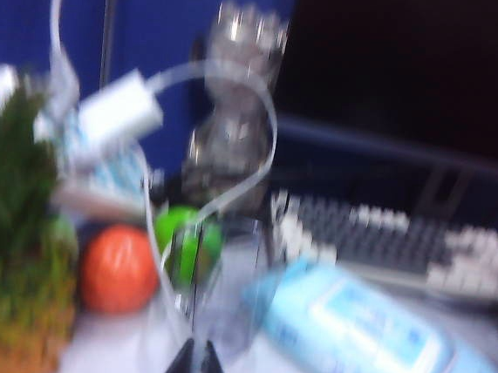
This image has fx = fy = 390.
how far left or right do the fingers have to go to be in line with the orange
It comes to 0.097m to the left.
Robot, is the pineapple under 0.08m from your finger tips?
No
Along the gripper's pointing direction, would the orange lie beyond a 0.3m advance?
No
